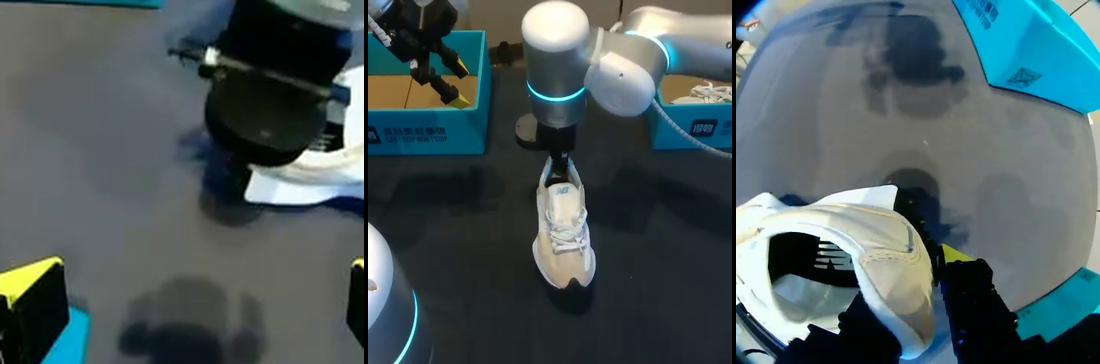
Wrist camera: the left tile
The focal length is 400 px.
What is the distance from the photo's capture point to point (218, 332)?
14.48 inches

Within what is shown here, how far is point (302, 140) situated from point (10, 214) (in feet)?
1.095

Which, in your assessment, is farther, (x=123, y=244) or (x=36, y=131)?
(x=36, y=131)

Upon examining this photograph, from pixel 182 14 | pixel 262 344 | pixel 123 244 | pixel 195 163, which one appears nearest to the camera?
pixel 262 344

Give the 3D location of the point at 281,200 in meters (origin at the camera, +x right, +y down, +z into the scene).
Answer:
(0.095, 0.020, 0.376)

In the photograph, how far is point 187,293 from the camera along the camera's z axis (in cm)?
38.4

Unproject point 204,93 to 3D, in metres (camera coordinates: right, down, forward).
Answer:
(0.027, -0.106, 0.470)

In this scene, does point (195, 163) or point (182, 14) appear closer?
point (195, 163)

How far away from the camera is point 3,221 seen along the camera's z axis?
410 mm

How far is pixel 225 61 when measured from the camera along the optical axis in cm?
21.4

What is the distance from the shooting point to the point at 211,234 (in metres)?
0.406

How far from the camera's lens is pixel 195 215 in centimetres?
41.4

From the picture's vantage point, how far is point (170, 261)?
0.396 m

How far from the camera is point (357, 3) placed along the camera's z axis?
0.463 feet

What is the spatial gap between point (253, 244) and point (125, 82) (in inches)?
9.71

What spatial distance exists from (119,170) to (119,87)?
0.111 m

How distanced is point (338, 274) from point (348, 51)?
266 mm

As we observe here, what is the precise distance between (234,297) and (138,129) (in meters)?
0.213

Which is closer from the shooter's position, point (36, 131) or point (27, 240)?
point (27, 240)

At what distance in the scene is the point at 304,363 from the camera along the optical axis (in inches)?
13.89

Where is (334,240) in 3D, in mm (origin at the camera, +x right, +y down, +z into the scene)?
(159, 66, 399)

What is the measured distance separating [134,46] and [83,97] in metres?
0.099

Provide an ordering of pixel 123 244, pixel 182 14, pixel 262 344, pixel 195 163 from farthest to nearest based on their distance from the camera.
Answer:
1. pixel 182 14
2. pixel 195 163
3. pixel 123 244
4. pixel 262 344
